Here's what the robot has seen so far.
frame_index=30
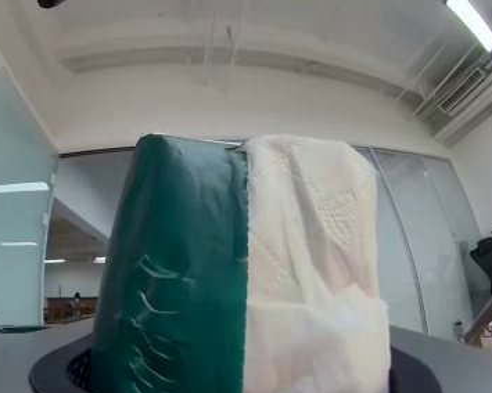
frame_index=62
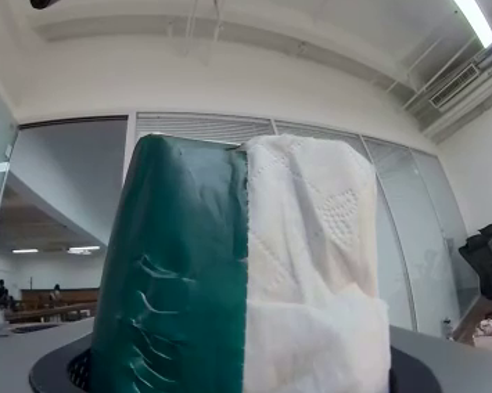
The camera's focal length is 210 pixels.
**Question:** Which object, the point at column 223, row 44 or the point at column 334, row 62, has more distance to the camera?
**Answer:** the point at column 334, row 62

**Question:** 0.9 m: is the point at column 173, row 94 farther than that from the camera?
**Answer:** yes

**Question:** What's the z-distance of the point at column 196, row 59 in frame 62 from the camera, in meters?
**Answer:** 1.66 m

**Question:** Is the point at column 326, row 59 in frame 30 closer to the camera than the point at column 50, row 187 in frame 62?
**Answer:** no

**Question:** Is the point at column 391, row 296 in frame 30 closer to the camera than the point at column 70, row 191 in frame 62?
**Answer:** yes

